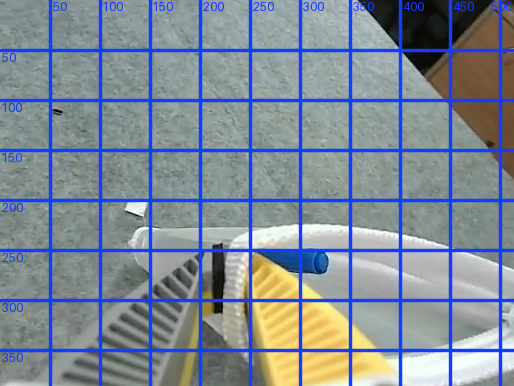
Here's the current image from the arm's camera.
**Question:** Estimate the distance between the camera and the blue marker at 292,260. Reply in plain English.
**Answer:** 14.4 cm or so.

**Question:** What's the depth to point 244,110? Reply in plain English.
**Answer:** 42.0 cm from the camera.

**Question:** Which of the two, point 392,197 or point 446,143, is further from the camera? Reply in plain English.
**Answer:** That would be point 446,143.

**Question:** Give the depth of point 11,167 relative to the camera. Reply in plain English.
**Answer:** 31.5 cm from the camera.

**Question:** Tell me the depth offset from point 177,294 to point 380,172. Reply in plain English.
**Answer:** Around 33.1 cm deeper.

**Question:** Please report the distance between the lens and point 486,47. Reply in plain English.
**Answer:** It's roughly 104.0 cm from the lens.

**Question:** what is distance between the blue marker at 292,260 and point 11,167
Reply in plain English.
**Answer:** I get 25.7 cm.

